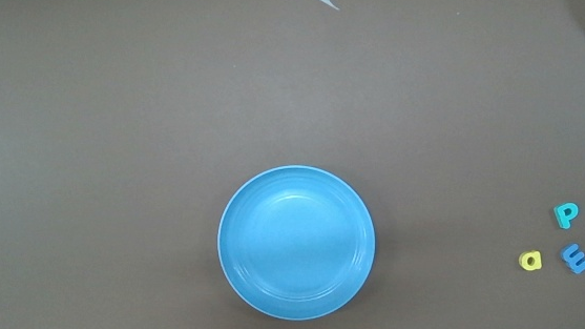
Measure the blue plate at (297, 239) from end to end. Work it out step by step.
Real span: about 19.6 cm
Edge pixels: (217, 243), (374, 243)
Apparent span = 374 - 217 = 157 px
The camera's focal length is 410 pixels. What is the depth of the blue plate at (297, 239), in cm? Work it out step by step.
Depth = focal length * real span / apparent span = 410 * 19.6 / 157 = 51.2 cm
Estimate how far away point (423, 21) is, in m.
0.504
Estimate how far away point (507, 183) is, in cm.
52.2
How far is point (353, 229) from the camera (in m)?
0.524
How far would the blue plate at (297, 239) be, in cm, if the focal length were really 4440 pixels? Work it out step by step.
Depth = focal length * real span / apparent span = 4440 * 19.6 / 157 = 554.3 cm
